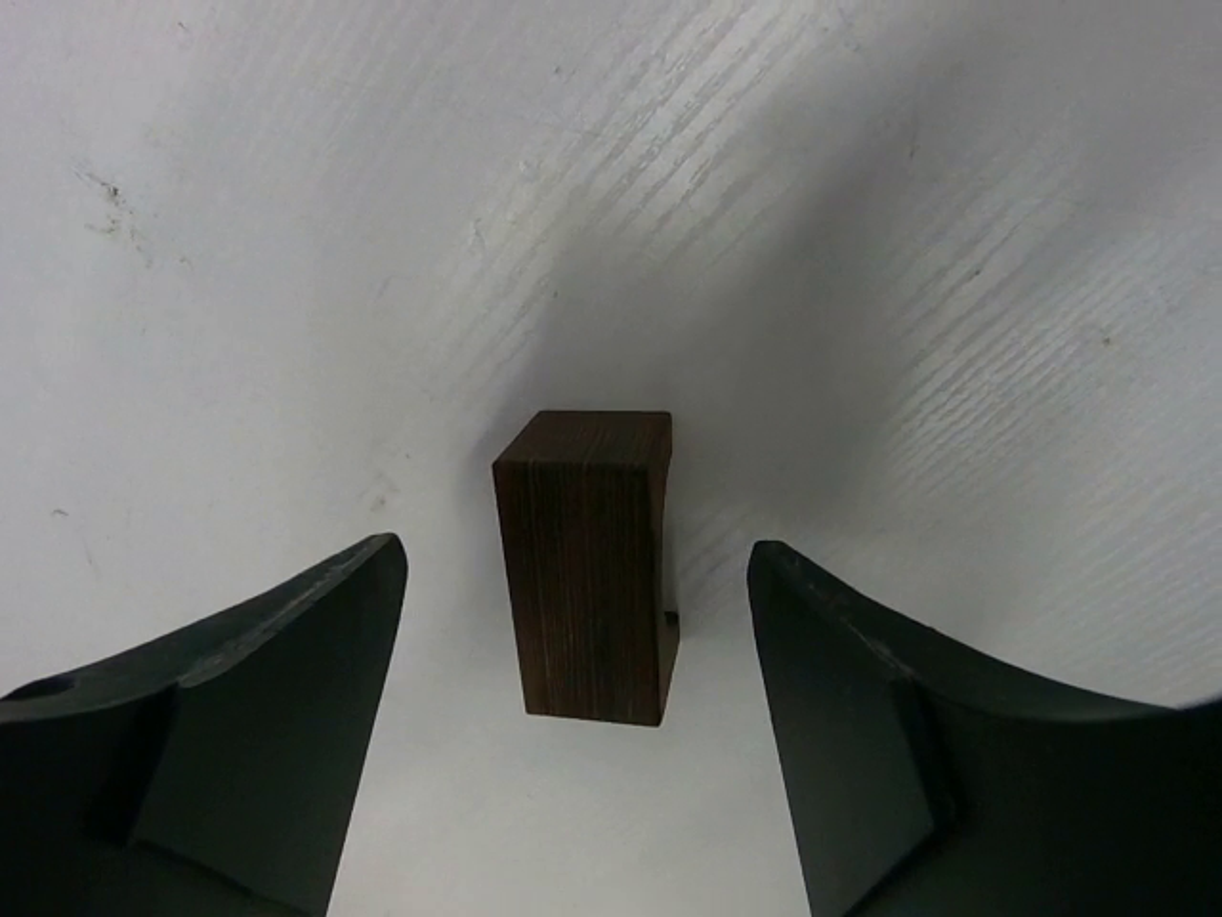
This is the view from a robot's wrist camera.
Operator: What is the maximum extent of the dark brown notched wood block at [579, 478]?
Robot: 63 millimetres, roughly.
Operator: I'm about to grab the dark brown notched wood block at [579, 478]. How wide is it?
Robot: Around 30 millimetres, I'd say.
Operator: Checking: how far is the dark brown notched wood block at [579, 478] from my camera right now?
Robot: Maybe 133 millimetres.
